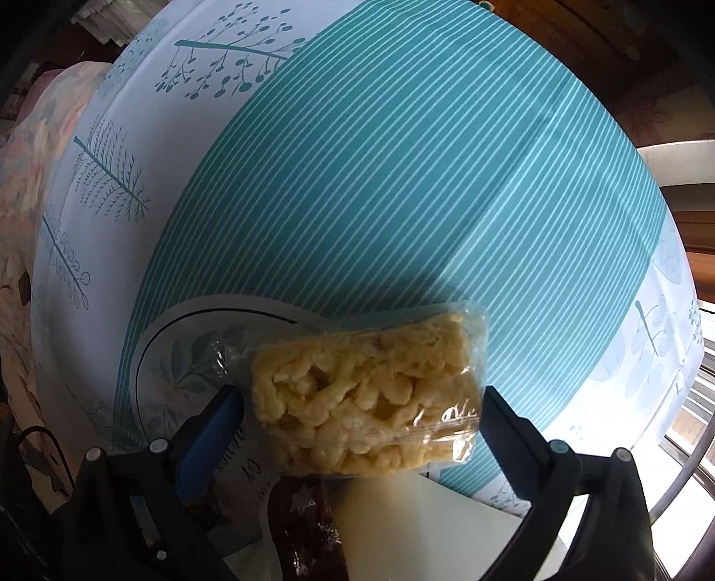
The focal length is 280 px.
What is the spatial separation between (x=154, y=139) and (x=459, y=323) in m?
0.18

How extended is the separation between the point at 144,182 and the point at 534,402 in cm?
24.4

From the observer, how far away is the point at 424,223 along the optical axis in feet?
0.34

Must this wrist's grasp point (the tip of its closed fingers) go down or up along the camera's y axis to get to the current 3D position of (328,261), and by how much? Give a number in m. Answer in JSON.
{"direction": "up", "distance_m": 0.056}

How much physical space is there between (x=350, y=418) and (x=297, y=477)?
0.05 metres

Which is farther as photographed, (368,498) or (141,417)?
(141,417)

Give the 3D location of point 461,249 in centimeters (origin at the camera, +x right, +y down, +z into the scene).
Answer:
(4.3, -2.4, 10.5)

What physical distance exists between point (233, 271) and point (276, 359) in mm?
48

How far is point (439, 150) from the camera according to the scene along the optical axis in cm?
9.7

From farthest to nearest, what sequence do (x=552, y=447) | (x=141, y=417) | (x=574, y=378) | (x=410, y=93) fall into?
(x=141, y=417) → (x=574, y=378) → (x=410, y=93) → (x=552, y=447)

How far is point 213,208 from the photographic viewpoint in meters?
0.11

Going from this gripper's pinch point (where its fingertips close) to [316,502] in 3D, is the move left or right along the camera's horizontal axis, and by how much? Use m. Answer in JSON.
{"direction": "left", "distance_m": 0.018}

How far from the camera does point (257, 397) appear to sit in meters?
0.09

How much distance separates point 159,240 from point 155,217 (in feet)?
0.04

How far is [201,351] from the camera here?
0.12m

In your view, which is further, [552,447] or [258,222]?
[258,222]

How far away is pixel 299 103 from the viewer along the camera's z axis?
95mm

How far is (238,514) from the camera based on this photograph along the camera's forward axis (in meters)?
0.15

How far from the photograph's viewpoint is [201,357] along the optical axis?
0.12m

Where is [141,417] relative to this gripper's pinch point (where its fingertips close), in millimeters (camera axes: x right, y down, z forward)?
(-154, 41, 7)

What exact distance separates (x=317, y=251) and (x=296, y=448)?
0.260ft

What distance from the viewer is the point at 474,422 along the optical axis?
3.41 inches

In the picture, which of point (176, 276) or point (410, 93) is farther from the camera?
point (176, 276)

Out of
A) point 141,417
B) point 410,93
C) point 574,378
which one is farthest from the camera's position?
point 141,417

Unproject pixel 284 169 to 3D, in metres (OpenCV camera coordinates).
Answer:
(-0.031, -0.059, 0.102)

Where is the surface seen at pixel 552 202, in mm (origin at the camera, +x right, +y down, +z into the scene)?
(91, -50, 97)

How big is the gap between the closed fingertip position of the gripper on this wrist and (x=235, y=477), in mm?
109
